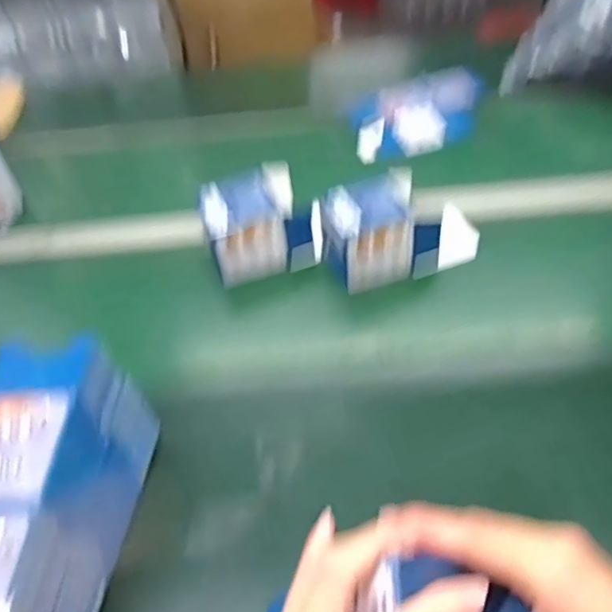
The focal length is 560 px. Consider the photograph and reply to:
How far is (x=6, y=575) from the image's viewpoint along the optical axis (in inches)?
13.74

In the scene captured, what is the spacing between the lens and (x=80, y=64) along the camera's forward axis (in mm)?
1224

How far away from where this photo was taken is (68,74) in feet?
4.03

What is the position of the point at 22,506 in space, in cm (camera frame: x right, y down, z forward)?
(-18.7, 13.2, 37.2)

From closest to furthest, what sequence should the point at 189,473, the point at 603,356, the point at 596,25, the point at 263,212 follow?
the point at 189,473
the point at 603,356
the point at 263,212
the point at 596,25

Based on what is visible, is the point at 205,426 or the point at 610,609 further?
the point at 205,426

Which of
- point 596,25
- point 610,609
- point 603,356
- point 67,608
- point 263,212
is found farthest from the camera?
point 596,25

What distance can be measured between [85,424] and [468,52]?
7.761 feet

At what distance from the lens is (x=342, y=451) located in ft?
1.72

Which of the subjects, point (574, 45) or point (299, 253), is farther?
point (574, 45)

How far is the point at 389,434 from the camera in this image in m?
0.53

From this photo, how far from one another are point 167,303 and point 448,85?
0.62 metres

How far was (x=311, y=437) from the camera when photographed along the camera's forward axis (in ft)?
1.73

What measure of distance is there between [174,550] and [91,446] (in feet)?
0.36

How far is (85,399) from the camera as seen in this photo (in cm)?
44.6

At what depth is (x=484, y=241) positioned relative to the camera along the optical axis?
707 millimetres

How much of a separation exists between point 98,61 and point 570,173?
38.70 inches

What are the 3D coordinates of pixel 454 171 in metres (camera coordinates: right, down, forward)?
(0.248, -0.225, 0.938)

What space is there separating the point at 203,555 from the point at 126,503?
0.08 metres

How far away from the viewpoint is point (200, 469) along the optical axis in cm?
50.8

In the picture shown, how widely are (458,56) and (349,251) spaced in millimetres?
2040

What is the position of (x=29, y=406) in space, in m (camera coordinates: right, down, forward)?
(-0.206, 0.075, 0.422)

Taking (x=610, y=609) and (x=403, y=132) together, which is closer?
(x=610, y=609)
